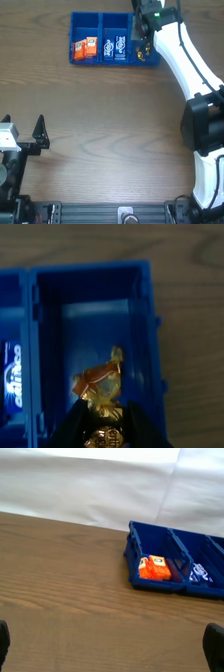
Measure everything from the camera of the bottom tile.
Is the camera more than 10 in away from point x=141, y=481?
Yep.
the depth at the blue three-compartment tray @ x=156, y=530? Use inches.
19.4
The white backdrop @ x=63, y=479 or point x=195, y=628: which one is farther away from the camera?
white backdrop @ x=63, y=479
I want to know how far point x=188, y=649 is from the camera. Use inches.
12.2
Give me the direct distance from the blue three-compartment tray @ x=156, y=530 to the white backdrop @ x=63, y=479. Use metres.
0.283
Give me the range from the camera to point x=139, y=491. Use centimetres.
55.1
